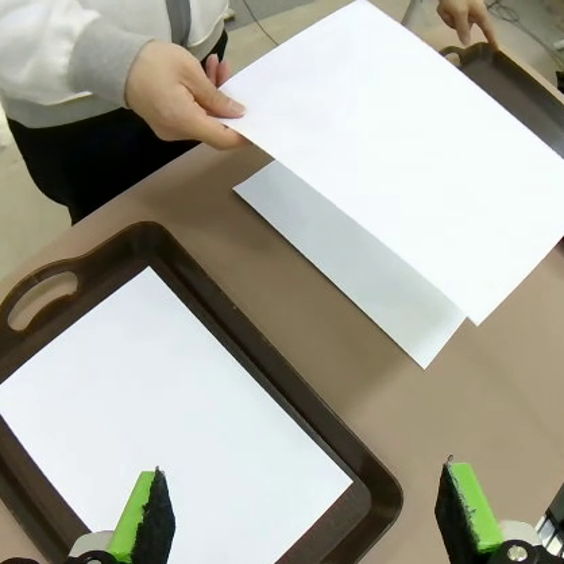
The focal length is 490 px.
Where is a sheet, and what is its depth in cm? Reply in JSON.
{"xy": [417, 316], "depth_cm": 53.3}
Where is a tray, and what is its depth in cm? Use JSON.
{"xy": [366, 512], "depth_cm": 44.2}
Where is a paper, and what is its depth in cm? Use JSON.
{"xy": [135, 391], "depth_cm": 44.0}
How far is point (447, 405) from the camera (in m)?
0.503
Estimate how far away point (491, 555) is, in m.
0.101
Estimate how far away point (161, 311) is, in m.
0.472
